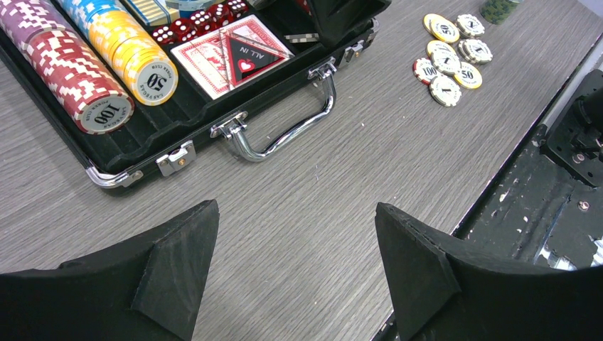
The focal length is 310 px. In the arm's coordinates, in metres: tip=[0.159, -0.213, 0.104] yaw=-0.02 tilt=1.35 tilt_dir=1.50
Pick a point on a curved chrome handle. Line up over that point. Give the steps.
Curved chrome handle: pixel (231, 128)
Spot straight below the gripper: (270, 251)
Error right in the picture ≈ -0.039 m
Error up in the picture ≈ 0.082 m
Picture right, in the arm's axes = (cos(yaw), sin(yaw)) = (cos(-0.02), sin(-0.02)) = (1.000, -0.020)
Picture up, in the arm's axes = (-sin(yaw), cos(yaw)) = (0.020, 1.000)
Move = error right · picture right + error up · picture up = -0.039 · (1.000, -0.020) + 0.082 · (0.020, 1.000) = (-0.037, 0.083) m
Target = tip + move = (0.159, -0.213) + (-0.037, 0.083) = (0.122, -0.130) m
Distance to move = √((-0.037)² + 0.083²) = 0.091 m
Lined up already (within 0.02 m)? 0.091 ≥ 0.02, so no
